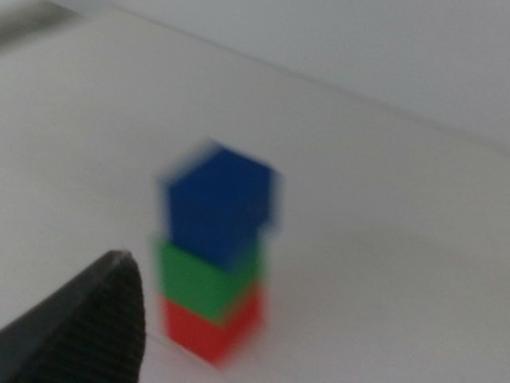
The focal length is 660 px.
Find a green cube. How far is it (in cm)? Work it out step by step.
Pixel: (205, 288)
Edge pixels: (161, 283), (258, 281)
Size in the image = sqrt((258 - 161)^2 + (283 - 281)^2) = 97 px
Physical size ≈ 6.3 cm
Depth = focal length * physical size / size in the image = 660 * 6.3 / 97 = 42.9 cm
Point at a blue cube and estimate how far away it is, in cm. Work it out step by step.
Pixel: (218, 193)
Edge pixels: (192, 254), (240, 153)
Size in the image = sqrt((240 - 192)^2 + (254 - 153)^2) = 112 px
Physical size ≈ 6.7 cm
Depth = focal length * physical size / size in the image = 660 * 6.7 / 112 = 39.5 cm
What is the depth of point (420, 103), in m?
0.721
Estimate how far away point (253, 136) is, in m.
0.690
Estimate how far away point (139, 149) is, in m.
0.664
